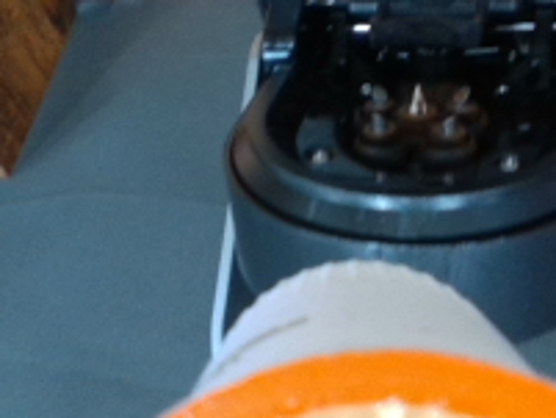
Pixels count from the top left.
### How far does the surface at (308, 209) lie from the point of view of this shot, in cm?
20.0 cm

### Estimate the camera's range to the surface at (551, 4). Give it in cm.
25.9 cm

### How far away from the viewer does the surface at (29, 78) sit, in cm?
67.4 cm

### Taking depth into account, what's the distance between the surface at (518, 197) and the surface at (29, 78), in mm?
554 mm

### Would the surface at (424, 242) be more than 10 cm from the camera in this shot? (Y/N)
Y

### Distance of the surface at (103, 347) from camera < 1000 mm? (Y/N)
Y

